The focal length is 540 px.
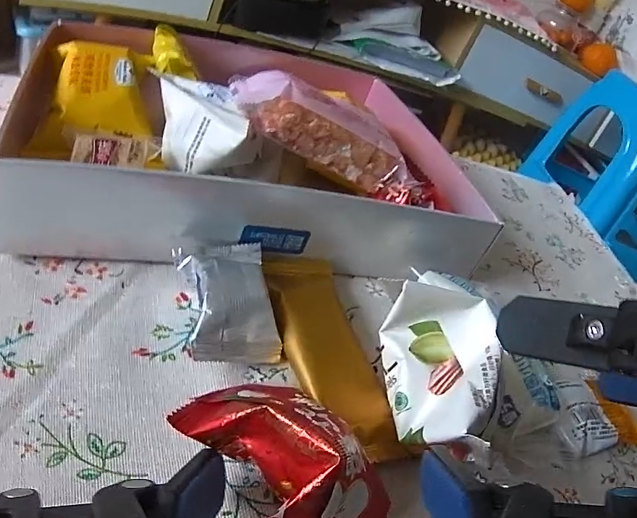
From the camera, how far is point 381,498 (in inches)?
6.04

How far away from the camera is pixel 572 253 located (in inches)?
16.65

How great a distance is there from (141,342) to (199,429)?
0.067 metres

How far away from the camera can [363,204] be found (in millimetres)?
243

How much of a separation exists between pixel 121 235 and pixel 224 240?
4.5 cm

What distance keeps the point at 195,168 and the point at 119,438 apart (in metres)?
0.132

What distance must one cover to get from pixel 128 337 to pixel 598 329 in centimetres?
16.3

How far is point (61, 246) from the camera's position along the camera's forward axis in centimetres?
20.9

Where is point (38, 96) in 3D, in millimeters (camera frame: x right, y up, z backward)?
(-150, 91, -254)

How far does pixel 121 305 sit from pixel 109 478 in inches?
3.06

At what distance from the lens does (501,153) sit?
1.454 m

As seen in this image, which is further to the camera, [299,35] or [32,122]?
[299,35]

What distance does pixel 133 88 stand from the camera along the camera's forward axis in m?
0.270

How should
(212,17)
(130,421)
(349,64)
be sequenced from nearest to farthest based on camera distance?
1. (130,421)
2. (212,17)
3. (349,64)

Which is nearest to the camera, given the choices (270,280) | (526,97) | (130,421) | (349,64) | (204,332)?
(130,421)

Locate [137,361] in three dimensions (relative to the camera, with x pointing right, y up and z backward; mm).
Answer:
(-68, -37, -191)

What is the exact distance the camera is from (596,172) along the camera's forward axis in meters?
1.378

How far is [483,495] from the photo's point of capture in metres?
0.093

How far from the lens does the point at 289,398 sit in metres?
0.158

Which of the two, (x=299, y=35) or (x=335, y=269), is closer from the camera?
(x=335, y=269)

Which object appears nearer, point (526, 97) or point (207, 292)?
point (207, 292)

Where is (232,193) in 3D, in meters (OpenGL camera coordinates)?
(-0.035, 0.027, -0.218)

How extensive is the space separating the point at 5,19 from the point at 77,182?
1022mm
